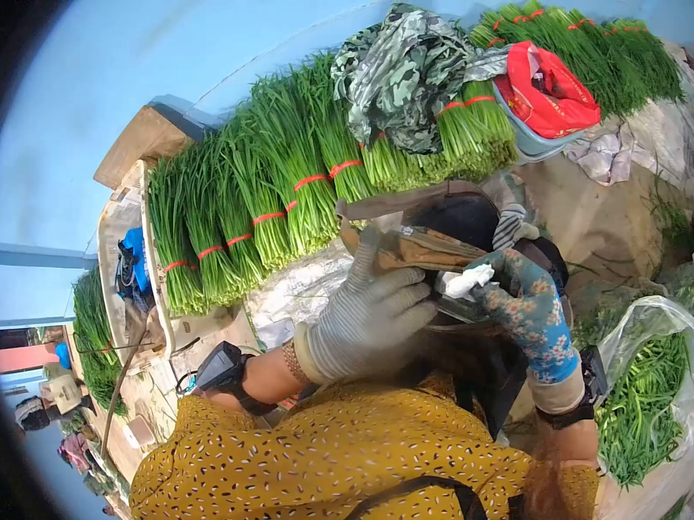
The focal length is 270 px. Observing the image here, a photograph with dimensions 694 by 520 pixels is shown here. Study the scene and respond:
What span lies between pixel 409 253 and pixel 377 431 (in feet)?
0.573

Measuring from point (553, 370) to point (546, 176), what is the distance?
798 millimetres

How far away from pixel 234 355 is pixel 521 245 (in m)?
0.395

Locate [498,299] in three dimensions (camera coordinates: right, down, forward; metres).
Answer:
(0.126, 0.034, 0.198)

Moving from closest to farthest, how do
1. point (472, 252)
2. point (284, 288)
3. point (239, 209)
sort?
1. point (472, 252)
2. point (239, 209)
3. point (284, 288)

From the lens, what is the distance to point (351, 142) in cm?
57.0

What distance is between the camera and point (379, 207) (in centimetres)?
33.5

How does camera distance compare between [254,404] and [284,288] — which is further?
[284,288]

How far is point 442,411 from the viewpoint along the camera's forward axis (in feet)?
0.775

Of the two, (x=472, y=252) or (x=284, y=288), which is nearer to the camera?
(x=472, y=252)

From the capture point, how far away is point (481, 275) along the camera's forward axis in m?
0.207

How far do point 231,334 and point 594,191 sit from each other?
1.459 meters

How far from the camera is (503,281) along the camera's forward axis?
0.696 feet

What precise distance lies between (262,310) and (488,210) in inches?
30.85

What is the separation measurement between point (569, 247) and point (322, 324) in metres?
0.858

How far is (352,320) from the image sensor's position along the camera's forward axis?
0.245 metres

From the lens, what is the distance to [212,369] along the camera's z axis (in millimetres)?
256

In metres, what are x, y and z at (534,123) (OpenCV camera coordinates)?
(0.417, -0.324, 0.443)

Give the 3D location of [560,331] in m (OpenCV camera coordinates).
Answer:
(0.179, 0.063, 0.167)

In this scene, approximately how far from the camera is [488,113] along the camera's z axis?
1.533 ft

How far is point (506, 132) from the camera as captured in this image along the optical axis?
0.465 m

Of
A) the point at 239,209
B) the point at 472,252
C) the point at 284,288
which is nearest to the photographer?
the point at 472,252
